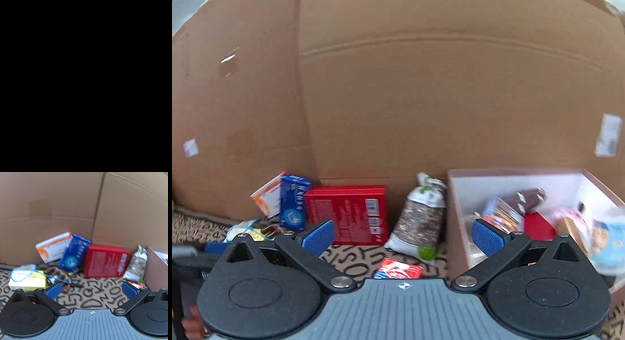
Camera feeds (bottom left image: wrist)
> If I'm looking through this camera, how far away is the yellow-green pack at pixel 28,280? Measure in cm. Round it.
24
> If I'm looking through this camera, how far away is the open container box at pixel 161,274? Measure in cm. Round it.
23
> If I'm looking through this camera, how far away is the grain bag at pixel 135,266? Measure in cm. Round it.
30
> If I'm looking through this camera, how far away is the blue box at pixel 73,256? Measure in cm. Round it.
28
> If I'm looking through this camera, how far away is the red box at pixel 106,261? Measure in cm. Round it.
28
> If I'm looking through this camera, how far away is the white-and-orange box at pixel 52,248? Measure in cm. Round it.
27
